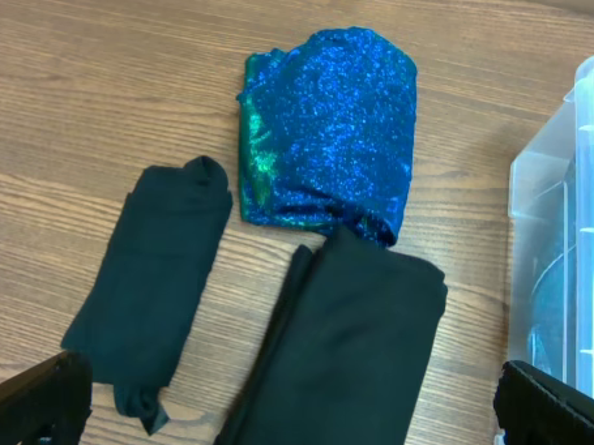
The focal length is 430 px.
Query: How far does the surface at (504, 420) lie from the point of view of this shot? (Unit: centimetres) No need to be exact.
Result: 9
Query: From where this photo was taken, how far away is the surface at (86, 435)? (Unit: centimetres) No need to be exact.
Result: 35
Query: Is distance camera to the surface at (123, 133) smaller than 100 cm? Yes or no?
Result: yes
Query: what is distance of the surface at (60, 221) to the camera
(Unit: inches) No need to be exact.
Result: 16
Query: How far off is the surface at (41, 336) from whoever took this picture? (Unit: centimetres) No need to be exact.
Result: 37
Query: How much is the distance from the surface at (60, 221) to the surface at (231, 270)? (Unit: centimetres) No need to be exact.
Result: 17
